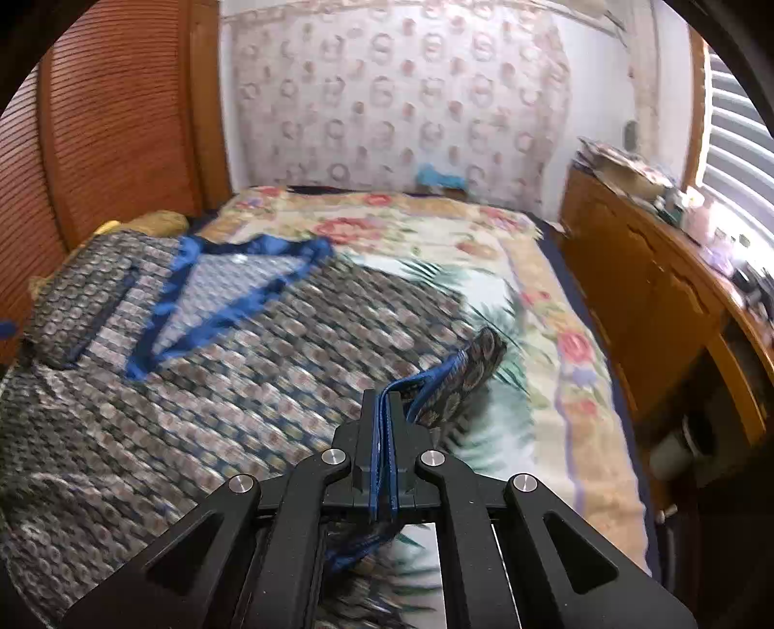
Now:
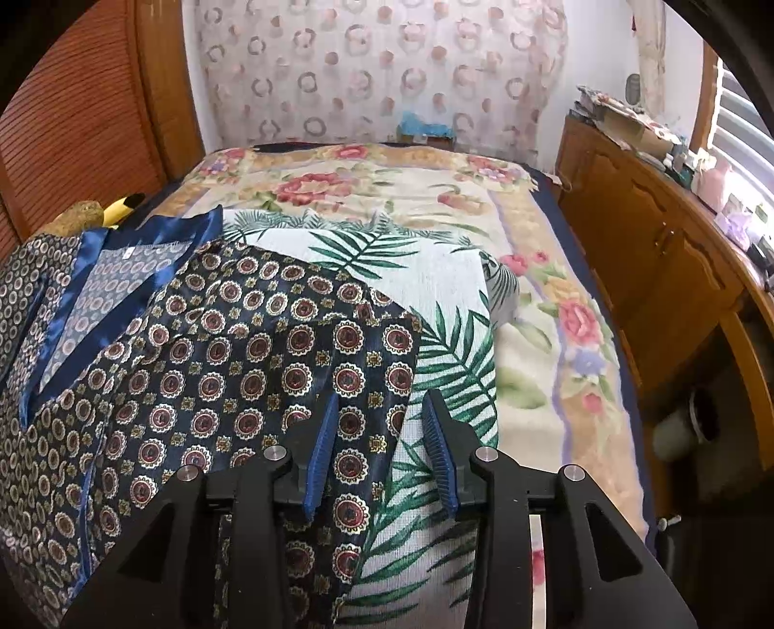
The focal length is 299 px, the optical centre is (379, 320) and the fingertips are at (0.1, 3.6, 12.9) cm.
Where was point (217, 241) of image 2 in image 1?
[333, 259]
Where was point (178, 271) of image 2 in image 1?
[304, 277]
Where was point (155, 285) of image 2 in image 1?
[288, 283]
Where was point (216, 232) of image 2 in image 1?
[328, 252]
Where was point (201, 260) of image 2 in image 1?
[323, 271]
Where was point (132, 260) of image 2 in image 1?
[247, 265]
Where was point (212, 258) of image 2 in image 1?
[331, 271]
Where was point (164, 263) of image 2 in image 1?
[286, 271]
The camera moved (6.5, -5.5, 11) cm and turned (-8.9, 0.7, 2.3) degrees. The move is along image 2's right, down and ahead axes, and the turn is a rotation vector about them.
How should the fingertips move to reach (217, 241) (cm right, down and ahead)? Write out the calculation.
Match in image 1: (333, 259)
Lens distortion: too large to triangulate
Depth by eye ≈ 19.5 cm
Right of the camera ≈ -12.1 cm
Down from the camera ≈ -6.0 cm
From the fingertips = (right, down, depth) - fingertips = (-12.1, -6.0, 19.5) - (0.1, 3.6, 12.9) = (-12.2, -9.6, 6.6) cm
Would closing now pinch that exact spot? no
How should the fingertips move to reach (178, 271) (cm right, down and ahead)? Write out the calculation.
Match in image 1: (304, 277)
Lens distortion: too large to triangulate
Depth by eye ≈ 17.0 cm
Right of the camera ≈ -13.9 cm
Down from the camera ≈ -3.4 cm
From the fingertips = (right, down, depth) - fingertips = (-13.9, -3.4, 17.0) - (0.1, 3.6, 12.9) = (-14.0, -7.0, 4.1) cm
Would closing now pinch that exact spot? no
